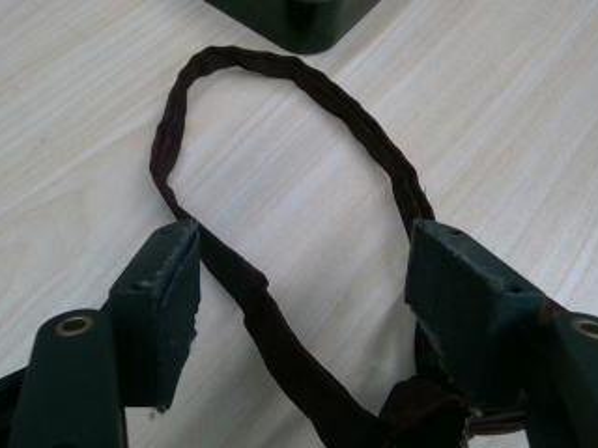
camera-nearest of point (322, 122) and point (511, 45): Point (322, 122)
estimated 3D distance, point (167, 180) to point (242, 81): 6 cm
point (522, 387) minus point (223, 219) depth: -9 cm
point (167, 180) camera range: 17 cm
